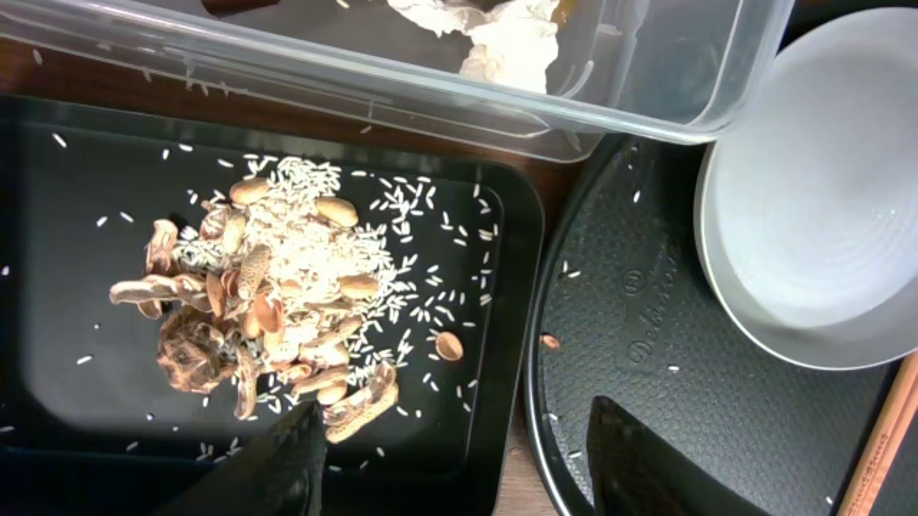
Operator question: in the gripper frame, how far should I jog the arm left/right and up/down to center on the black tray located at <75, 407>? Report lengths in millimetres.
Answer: 195 mm to the left, 99 mm down
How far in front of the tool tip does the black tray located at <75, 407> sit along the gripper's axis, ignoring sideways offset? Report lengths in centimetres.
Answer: 10.6 cm
